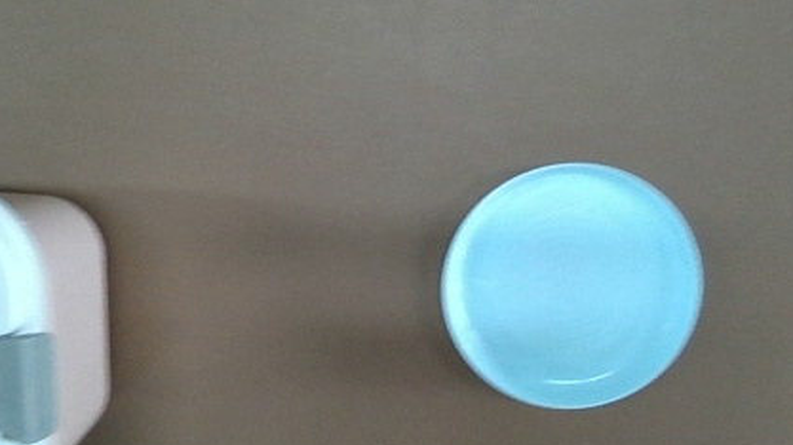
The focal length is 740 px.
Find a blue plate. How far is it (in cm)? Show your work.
Location: (571, 269)
Opposite edges: (442, 286), (702, 286)
Apparent span = 702 − 442 = 260 px
True span ≈ 19.1 cm
Depth = focal length × true span ÷ apparent span = 740 × 19.1 ÷ 260 = 54.4 cm
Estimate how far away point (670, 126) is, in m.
0.53
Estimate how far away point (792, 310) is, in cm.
54.7
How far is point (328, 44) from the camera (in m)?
0.54
